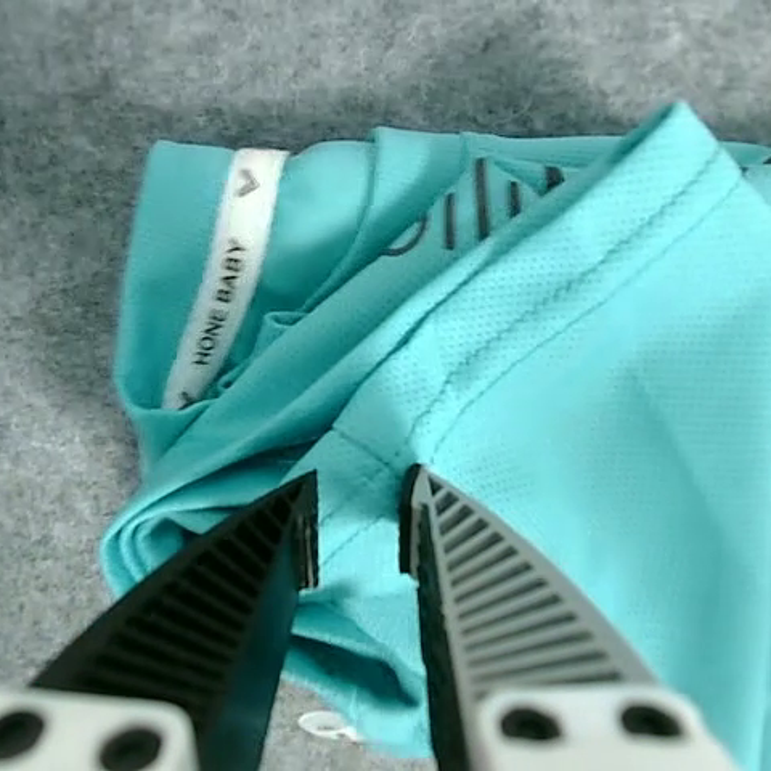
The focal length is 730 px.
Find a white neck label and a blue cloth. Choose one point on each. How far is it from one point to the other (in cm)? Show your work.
White neck label: at (240, 240), depth ≈ 13.5 cm
Blue cloth: at (465, 285), depth ≈ 12.6 cm
Gap in the image plane ≈ 4.1 cm
Depth gap = 13.5 - 12.6 = 0.9 cm
Total distance = √(gap in the image plane² + depth gap²) = √(4.1² + 0.9²) = 4.2 cm
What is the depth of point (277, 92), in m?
0.150
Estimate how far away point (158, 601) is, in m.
0.094
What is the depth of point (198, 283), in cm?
13.9
